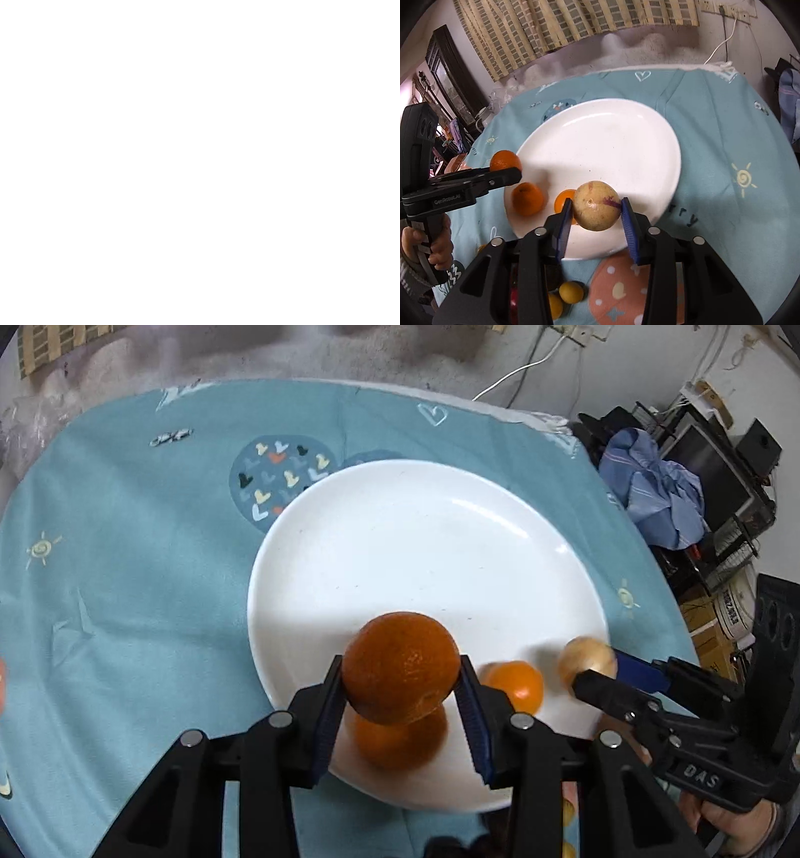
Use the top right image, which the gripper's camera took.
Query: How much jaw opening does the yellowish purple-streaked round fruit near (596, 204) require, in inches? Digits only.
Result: 1.4
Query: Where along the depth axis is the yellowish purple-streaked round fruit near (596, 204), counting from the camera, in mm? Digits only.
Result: 106
